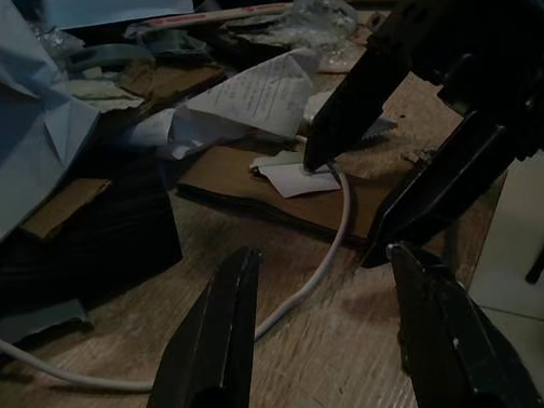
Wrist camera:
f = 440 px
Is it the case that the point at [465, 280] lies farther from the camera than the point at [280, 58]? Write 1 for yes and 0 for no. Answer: 0
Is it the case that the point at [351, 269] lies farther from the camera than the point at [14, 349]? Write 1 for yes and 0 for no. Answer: 1
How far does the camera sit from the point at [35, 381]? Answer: ~18.1 centimetres
